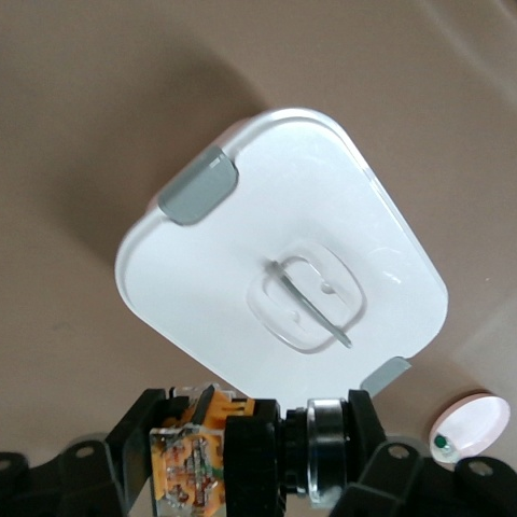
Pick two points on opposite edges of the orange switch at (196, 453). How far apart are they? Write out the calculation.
Real span ≈ 2.3 cm
Edges: (150, 440), (222, 461)
Span in the image = √((222 − 150)² + (461 − 440)²) = 75 px
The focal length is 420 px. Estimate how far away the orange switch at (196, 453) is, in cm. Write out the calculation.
Distance = focal length × real span ÷ span in the image = 420 × 2.3 ÷ 75 = 12.9 cm
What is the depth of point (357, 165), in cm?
35.1
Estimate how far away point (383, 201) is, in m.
0.377
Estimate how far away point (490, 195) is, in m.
0.599
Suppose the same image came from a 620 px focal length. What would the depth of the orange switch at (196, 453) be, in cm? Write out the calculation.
Distance = focal length × real span ÷ span in the image = 620 × 2.3 ÷ 75 = 19.0 cm
